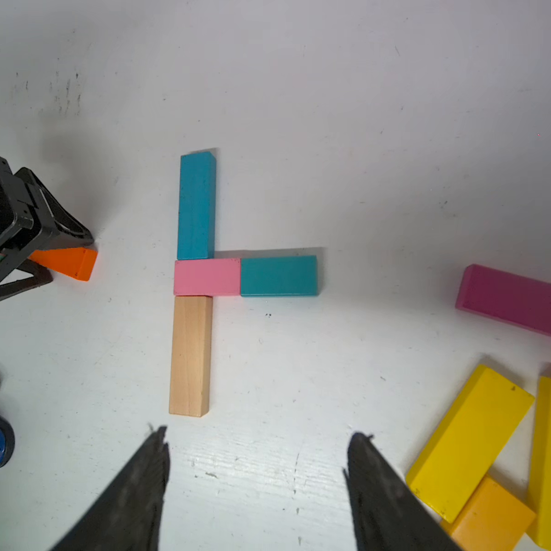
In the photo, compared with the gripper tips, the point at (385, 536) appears lower.
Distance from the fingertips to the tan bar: 16 cm.
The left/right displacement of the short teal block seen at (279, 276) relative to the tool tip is 2 cm to the right.
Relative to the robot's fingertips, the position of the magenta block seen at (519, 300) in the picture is higher.
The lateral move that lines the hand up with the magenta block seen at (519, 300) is 17 cm to the right.
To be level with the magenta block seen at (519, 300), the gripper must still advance 11 cm.
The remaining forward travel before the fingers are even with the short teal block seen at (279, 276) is 15 cm.
